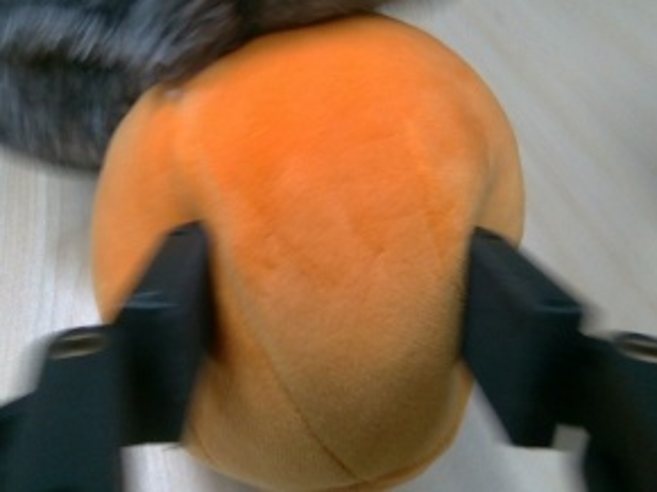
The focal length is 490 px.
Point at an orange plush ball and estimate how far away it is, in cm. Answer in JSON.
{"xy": [329, 146], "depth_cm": 9.0}
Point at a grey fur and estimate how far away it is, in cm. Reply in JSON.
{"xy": [89, 32], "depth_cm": 12.5}
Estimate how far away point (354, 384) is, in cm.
8.3
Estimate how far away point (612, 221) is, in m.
0.225
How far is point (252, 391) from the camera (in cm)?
8.6
